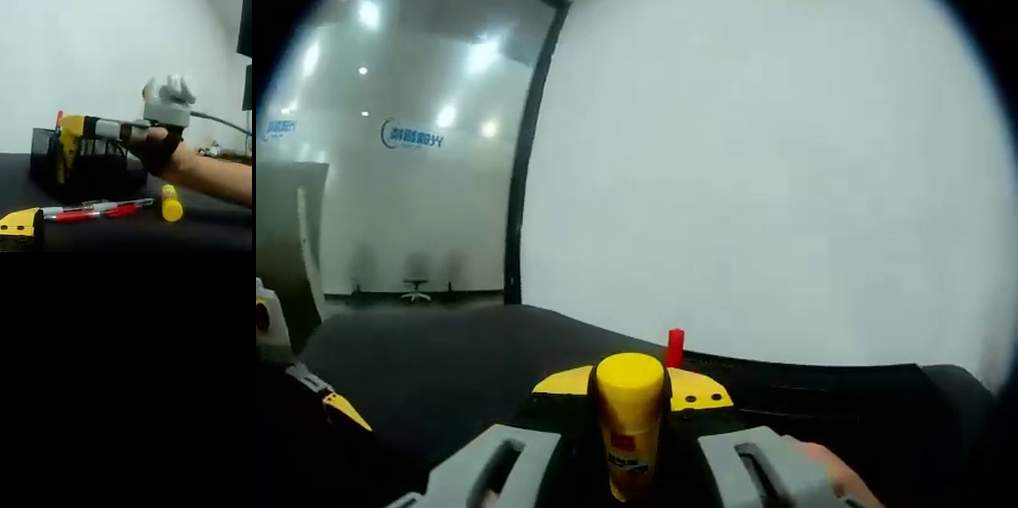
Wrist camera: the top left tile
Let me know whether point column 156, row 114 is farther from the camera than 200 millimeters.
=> Yes
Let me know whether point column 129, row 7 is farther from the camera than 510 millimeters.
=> Yes
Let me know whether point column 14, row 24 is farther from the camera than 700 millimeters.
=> No
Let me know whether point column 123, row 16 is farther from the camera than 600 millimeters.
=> Yes
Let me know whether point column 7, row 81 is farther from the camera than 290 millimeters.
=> Yes
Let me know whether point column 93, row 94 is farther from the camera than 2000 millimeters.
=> No
